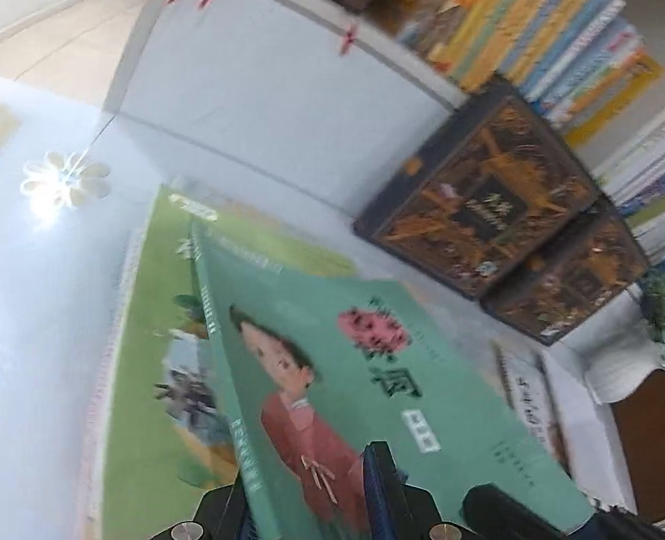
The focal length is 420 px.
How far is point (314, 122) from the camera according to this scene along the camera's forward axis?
1.292 feet

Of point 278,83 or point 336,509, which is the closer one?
point 336,509

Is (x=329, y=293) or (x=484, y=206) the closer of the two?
(x=329, y=293)

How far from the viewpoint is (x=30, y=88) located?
0.312m

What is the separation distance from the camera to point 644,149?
17.78 inches

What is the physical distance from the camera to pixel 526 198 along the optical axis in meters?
0.428

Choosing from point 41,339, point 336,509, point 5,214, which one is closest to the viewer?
point 336,509

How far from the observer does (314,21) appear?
1.047 feet

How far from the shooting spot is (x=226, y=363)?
0.439 feet

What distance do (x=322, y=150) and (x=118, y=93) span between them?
0.702 ft

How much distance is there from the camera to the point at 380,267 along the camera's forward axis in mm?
451

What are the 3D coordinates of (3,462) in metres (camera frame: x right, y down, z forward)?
(-0.162, 0.085, 0.140)

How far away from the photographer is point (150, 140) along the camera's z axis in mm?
361

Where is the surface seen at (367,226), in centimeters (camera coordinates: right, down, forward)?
(3.7, -4.7, 45.1)

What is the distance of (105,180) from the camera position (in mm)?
298

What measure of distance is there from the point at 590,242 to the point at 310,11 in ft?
1.365

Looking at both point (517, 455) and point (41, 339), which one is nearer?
point (517, 455)

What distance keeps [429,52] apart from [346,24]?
0.108m

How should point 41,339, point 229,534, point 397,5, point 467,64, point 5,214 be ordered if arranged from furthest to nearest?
point 467,64
point 397,5
point 5,214
point 41,339
point 229,534

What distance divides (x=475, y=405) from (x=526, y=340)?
0.453m

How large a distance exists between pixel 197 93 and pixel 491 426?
0.364 metres

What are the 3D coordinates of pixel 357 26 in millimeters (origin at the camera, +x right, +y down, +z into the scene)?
(23, -218, 325)

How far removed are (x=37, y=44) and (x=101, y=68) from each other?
449mm
